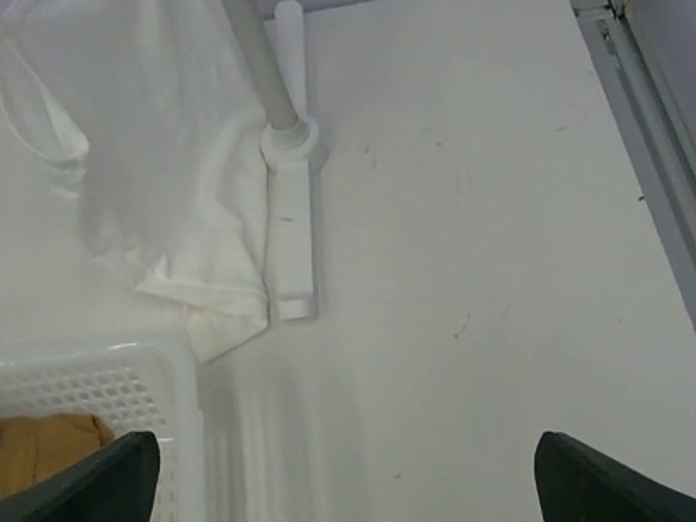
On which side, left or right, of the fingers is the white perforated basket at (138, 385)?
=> Left, I think.
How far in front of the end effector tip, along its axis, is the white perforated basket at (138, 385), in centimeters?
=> The white perforated basket at (138, 385) is 20.6 centimeters ahead.
